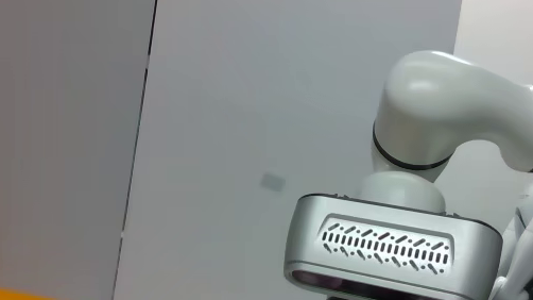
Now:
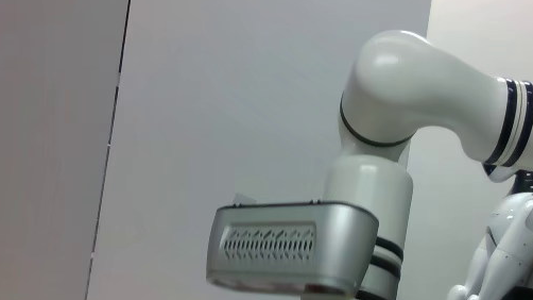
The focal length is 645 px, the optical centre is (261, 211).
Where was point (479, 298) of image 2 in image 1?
[506, 280]
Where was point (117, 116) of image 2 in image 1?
[147, 95]
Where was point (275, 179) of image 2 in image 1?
[303, 158]
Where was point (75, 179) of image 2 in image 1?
[106, 157]
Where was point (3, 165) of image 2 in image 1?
[38, 143]
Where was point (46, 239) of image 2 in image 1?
[78, 217]
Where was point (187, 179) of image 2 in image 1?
[216, 158]
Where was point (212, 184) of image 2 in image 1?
[241, 163]
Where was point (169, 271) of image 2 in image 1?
[197, 249]
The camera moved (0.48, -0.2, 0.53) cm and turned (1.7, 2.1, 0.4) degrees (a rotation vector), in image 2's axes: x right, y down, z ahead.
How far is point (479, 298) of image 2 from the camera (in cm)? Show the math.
In image 1: (506, 280)
Lens distortion: small
Corrected for the turn = (506, 280) rotated by (-1.7, -2.1, -0.4) degrees = (481, 297)
Disparity in x = 481 - 479 = 2 px, too small to triangulate
Depth by eye ≈ 183.7 cm
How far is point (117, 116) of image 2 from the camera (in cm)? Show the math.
In image 1: (147, 95)
Lens distortion: small
Corrected for the turn = (147, 95) rotated by (-1.7, -2.1, -0.4) degrees = (122, 115)
Disparity in x = 122 - 117 = 5 px, too small to triangulate
Depth by eye ≈ 86.7 cm
